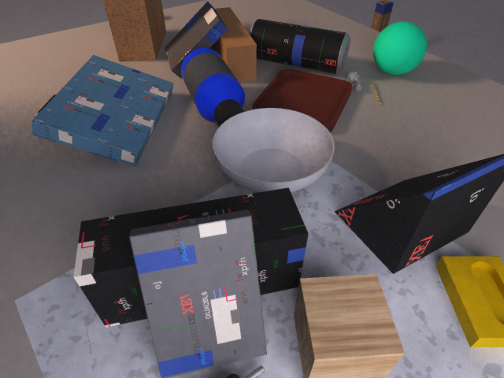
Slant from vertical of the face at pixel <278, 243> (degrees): 1°
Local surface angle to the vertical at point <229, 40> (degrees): 90°
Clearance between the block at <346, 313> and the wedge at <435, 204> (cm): 4.3 cm
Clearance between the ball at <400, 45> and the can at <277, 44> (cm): 3.2 cm
